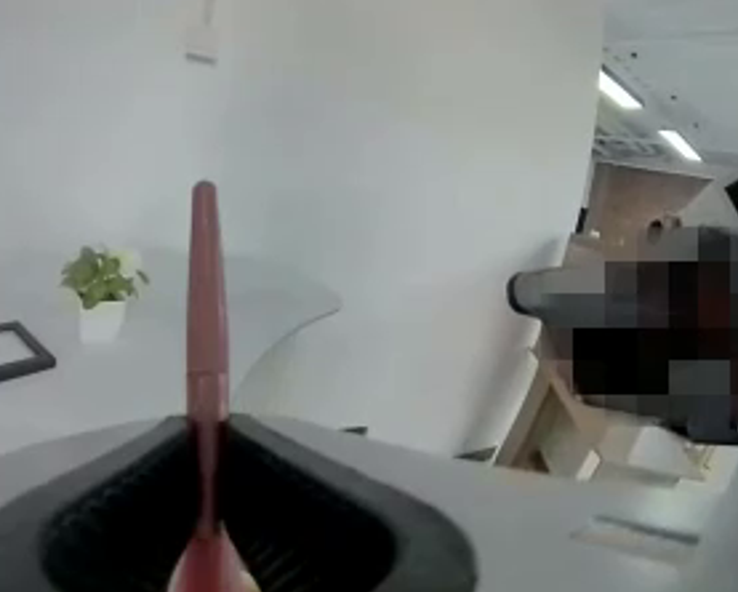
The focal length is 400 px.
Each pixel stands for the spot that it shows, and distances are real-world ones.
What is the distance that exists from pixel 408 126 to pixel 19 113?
1.206m

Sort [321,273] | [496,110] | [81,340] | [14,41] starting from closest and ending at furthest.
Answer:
1. [81,340]
2. [14,41]
3. [321,273]
4. [496,110]

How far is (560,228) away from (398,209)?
108.8 centimetres

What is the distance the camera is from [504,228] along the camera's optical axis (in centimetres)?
180.0

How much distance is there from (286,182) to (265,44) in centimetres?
41.3

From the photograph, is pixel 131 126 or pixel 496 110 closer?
pixel 131 126

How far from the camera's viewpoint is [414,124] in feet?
4.428

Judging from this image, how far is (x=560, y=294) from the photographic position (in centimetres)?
24.3

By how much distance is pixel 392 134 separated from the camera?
1312mm

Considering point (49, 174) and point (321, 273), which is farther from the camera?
point (321, 273)

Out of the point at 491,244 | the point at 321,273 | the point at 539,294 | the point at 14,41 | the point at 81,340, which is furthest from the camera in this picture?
the point at 491,244

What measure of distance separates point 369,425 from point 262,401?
83.2 centimetres

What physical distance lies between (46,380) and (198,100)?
85.4 centimetres

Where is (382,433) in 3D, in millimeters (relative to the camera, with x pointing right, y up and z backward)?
(75, -597, -1819)

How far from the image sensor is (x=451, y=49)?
4.425ft

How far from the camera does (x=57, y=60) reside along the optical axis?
0.669 m

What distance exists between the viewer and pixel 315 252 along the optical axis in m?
1.294

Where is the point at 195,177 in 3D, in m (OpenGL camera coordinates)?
(-0.459, 0.323, -0.991)

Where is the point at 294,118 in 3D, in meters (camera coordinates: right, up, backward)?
(-0.195, 0.517, -1.096)

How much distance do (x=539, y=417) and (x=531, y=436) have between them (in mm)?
103

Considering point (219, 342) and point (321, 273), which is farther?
point (321, 273)

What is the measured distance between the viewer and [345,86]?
115.6 cm

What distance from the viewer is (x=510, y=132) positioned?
1648 mm
